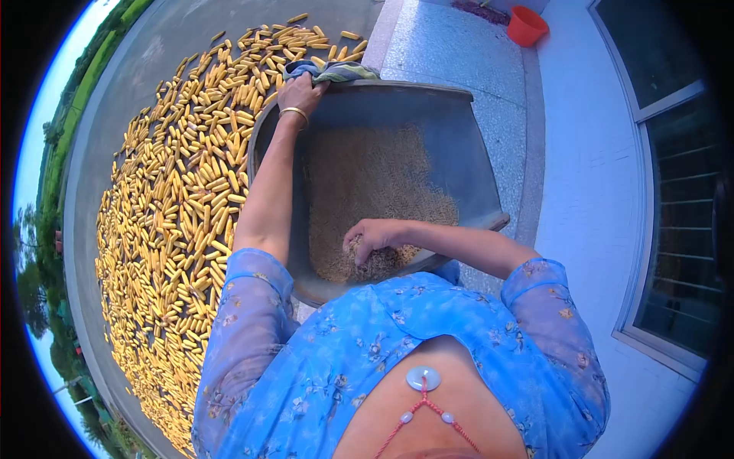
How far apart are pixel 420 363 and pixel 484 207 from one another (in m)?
0.400

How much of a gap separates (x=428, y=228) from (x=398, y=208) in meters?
0.166

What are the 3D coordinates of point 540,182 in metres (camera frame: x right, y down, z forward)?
(1.207, -0.327, 1.364)

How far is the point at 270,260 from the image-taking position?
256 millimetres

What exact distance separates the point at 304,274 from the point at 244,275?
279mm

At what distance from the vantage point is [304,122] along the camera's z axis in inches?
14.68

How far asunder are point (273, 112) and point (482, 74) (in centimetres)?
172.1

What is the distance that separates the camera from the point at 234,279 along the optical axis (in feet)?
0.711

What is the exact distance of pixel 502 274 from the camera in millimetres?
339

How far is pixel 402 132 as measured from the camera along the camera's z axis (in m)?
0.542

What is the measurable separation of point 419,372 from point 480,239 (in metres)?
0.266

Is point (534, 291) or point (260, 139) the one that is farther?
point (260, 139)

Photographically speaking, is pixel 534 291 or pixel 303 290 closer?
pixel 534 291

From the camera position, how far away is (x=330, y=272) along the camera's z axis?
0.527 metres

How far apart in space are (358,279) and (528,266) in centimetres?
33.7

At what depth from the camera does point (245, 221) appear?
277 mm

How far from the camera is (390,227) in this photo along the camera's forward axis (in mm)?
405

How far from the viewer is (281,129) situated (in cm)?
33.4

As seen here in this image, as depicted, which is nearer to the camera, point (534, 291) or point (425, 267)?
point (534, 291)

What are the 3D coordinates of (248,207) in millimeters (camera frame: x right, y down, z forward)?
(-166, -27, 282)

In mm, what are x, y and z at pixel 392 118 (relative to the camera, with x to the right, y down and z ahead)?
(49, -271, 541)
